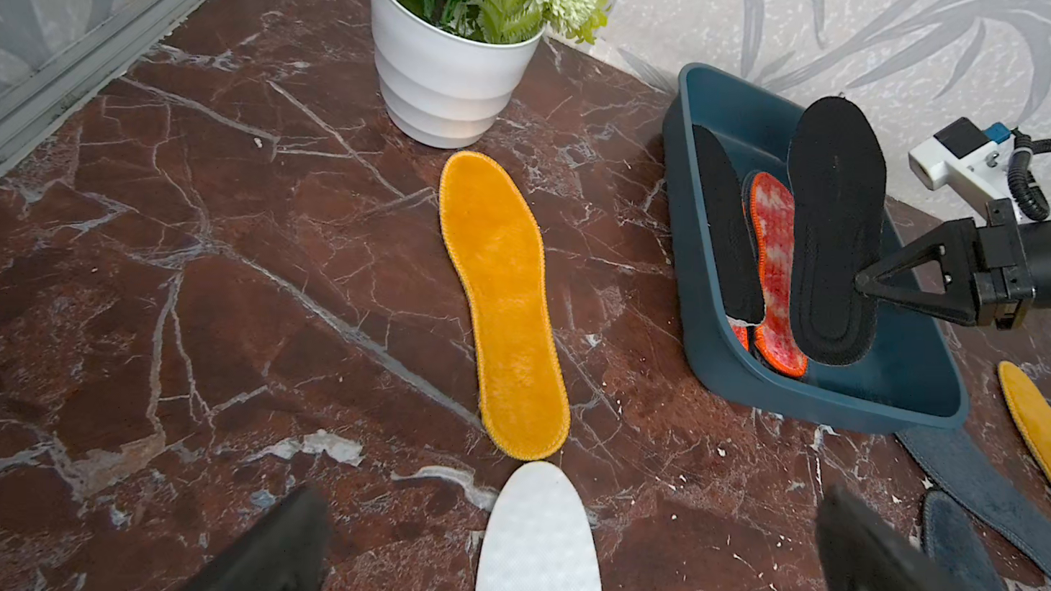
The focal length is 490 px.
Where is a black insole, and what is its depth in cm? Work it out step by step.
Pixel: (835, 151)
Opposite edges: (837, 96), (837, 364)
Span in the image = 364 - 96 = 268 px
True span ≈ 21.1 cm
Depth = focal length · true span / span in the image = 490 · 21.1 / 268 = 38.6 cm
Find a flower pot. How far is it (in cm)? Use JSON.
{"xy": [446, 79], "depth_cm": 34.1}
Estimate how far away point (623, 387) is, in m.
0.356
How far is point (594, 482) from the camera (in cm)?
31.0
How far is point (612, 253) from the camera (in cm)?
42.7
